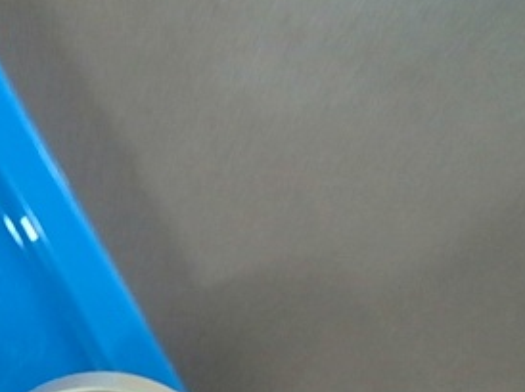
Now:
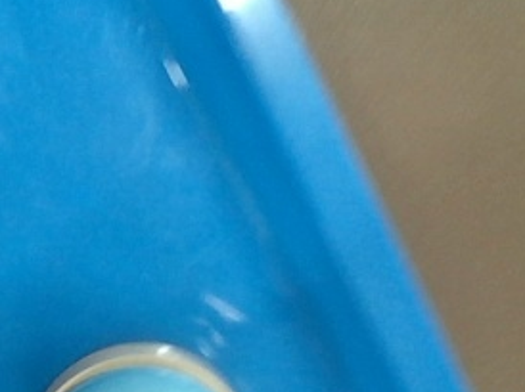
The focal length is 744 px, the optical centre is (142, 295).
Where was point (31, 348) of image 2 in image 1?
out of view
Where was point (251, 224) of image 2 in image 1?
[68, 332]
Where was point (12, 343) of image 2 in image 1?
out of view
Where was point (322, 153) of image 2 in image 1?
[88, 284]
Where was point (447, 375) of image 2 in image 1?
out of view
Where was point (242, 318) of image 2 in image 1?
out of view
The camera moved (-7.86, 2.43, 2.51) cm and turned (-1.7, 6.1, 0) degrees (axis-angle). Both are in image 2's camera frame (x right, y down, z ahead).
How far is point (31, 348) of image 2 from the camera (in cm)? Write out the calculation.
In image 1: out of view, so can't triangulate
Depth by eye: about 21.0 cm
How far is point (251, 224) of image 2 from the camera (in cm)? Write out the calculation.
In image 1: (68, 332)
Lens distortion: small
Corrected for the turn = (68, 332) rotated by (1.7, -6.1, 0) degrees = (-13, 310)
Parallax in x = -13 - 251 = -264 px
Pixels from centre = -13 - 142 = -155 px
Depth = (focal length * move right - pixels from centre * move ahead) / parallax = (744 * (-7.86) - (-155) * 2.51) / (-264) = (-5847.84 - (-389.05)) / (-264) = -5458.79 / (-264) = 20.7 cm
